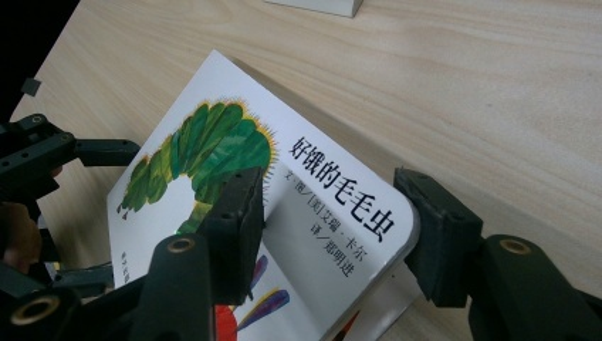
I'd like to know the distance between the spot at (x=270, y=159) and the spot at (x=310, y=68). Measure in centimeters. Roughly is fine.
8

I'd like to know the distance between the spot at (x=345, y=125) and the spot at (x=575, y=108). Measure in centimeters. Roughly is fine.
9

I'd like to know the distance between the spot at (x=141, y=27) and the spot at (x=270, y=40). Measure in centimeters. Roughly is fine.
17

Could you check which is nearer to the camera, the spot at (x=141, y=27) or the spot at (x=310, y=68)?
spot at (x=310, y=68)

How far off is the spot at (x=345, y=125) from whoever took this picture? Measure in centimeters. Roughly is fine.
16

